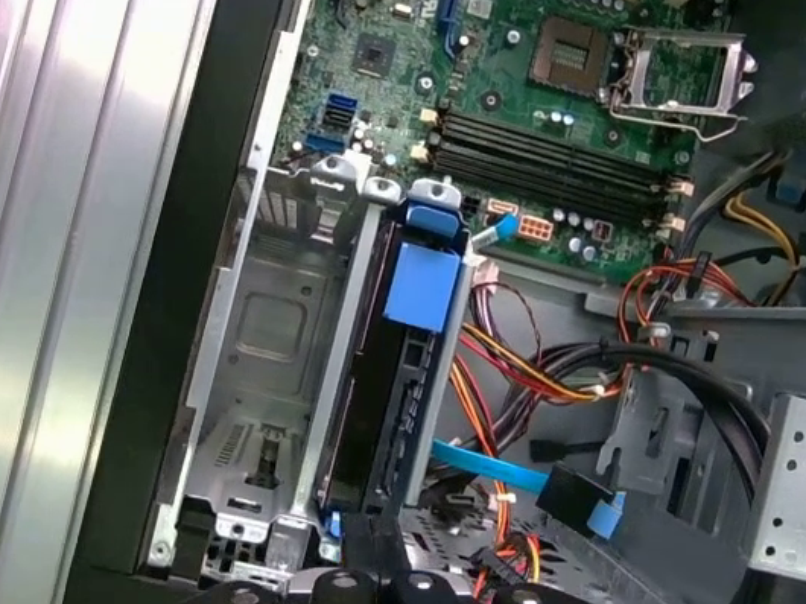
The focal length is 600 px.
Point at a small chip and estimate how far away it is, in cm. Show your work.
Position in the image: (374, 52)
Endpoints: (355, 51), (393, 60)
Apparent size = sqrt((393 - 355)^2 + (60 - 51)^2) = 39 px
True size: about 2.2 cm
Distance from the camera = focal length * true size / apparent size = 600 * 2.2 / 39 = 33.8 cm
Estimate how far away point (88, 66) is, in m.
0.350
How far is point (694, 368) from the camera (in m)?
0.278
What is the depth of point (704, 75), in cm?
35.1
